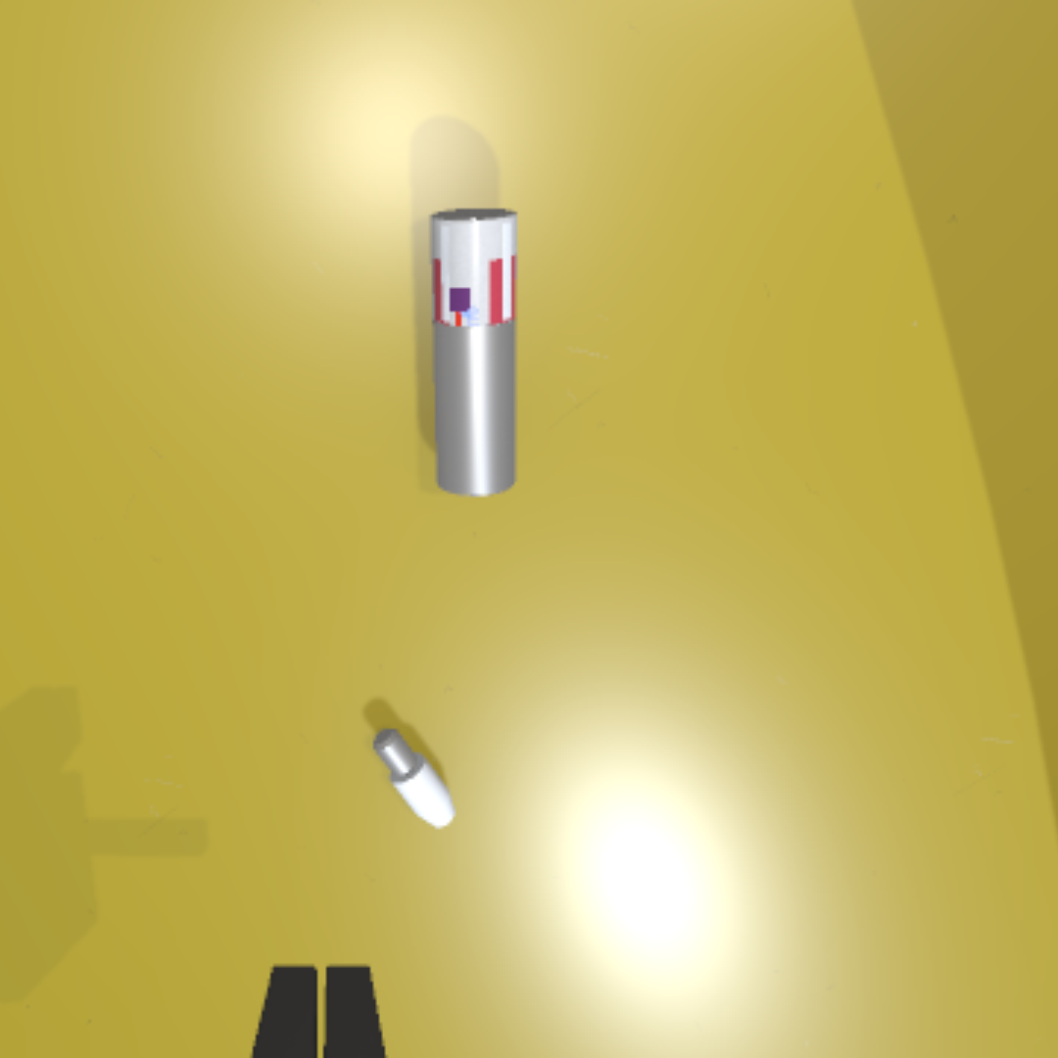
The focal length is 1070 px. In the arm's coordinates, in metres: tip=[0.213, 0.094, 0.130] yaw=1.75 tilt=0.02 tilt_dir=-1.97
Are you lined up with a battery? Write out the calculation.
Battery: at (474, 348)
Where the gripper would land: (346, 449)
Offset right in the image ≈ 0.032 m
Offset up in the image ≈ 0.034 m
Image right, in the arm's axes = (cos(yaw), sin(yaw)) = (cos(1.75), sin(1.75)) = (-0.178, 0.984)
Image up, in the arm's axes = (-sin(yaw), cos(yaw)) = (-0.984, -0.178)
Move = offset right × image right + offset up × image up = 0.032 × (-0.178, 0.984) + 0.034 × (-0.984, -0.178) = (-0.039, 0.025) m
Target = tip + move = (0.213, 0.094) + (-0.039, 0.025) = (0.174, 0.119) m
Distance to move = √((-0.039)² + 0.025²) = 0.046 m
Lined up (within 0.02 m)? 0.046 ≥ 0.02, so no
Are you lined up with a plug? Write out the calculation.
Plug: at (415, 780)
Where the gripper would land: (346, 449)
Offset right in the image ≈ 0.022 m
Offset up in the image ≈ -0.102 m
Image right, in the arm's axes = (cos(yaw), sin(yaw)) = (cos(1.75), sin(1.75)) = (-0.178, 0.984)
Image up, in the arm's axes = (-sin(yaw), cos(yaw)) = (-0.984, -0.178)
Move = offset right × image right + offset up × image up = 0.022 × (-0.178, 0.984) + (-0.102) × (-0.984, -0.178) = (0.096, 0.040) m
Target = tip + move = (0.213, 0.094) + (0.096, 0.040) = (0.309, 0.134) m
Distance to move = √(0.096² + 0.040²) = 0.104 m
Lined up (within 0.02 m)? 0.104 ≥ 0.02, so no
